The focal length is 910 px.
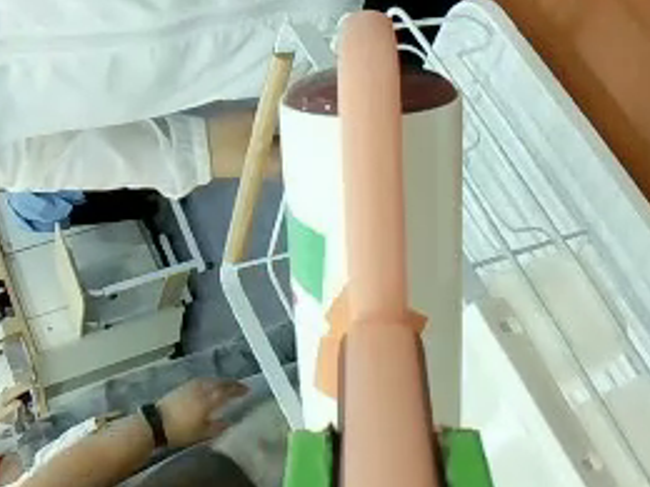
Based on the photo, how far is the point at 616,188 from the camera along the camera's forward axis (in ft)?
1.644

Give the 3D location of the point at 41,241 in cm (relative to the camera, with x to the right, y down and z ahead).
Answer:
(-139.2, -1.5, 431.1)

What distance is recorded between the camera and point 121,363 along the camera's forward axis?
4.549 meters

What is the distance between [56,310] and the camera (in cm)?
435.4

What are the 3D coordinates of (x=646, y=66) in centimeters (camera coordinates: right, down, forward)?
(17.8, -10.0, 47.9)

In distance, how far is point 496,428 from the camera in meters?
0.419

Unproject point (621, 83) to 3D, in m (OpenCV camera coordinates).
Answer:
(0.170, -0.094, 0.501)

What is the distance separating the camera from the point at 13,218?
423.6 centimetres

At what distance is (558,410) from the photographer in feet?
1.311

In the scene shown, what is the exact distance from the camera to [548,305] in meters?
0.445

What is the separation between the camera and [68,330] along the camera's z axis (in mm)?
4378

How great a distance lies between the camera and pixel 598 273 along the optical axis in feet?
1.654
